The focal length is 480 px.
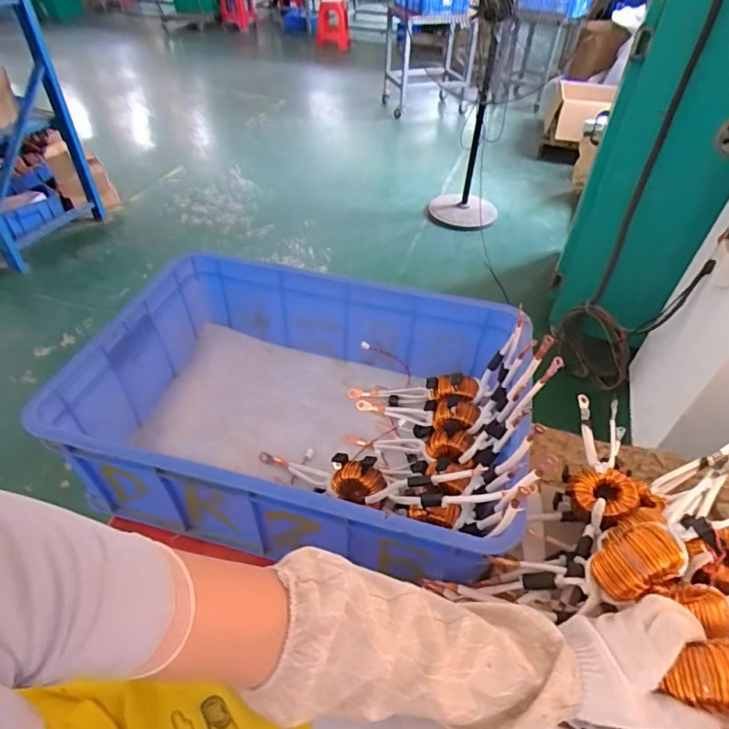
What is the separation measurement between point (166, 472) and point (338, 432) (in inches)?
12.29

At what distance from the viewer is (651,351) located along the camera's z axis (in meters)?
1.518

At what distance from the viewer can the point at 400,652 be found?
339 mm

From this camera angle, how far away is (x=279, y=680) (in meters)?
0.312

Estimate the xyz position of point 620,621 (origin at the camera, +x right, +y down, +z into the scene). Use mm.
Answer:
(221, 223, 412)

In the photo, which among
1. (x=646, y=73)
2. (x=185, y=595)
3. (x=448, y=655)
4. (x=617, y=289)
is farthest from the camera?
(x=617, y=289)

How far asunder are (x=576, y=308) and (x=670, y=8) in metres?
0.850

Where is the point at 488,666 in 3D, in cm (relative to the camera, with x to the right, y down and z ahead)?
(9.5, 23.3, 36.5)

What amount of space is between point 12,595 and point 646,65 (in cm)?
171.6

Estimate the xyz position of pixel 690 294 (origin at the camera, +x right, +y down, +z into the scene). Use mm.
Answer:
(882, -188, 1303)

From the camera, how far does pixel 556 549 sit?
2.015 feet

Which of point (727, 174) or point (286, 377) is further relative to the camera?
point (727, 174)

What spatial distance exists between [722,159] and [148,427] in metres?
1.613

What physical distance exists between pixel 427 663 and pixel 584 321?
1560 mm

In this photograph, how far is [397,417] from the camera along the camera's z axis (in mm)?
803

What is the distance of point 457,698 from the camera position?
1.154 ft

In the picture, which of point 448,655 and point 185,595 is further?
point 448,655

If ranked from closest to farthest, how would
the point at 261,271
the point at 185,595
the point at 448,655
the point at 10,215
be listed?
the point at 185,595 < the point at 448,655 < the point at 261,271 < the point at 10,215

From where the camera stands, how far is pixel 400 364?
34.95 inches

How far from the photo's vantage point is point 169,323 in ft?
2.679

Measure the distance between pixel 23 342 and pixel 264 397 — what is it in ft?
5.119

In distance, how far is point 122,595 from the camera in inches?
9.58

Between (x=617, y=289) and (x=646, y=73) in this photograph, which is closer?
(x=646, y=73)
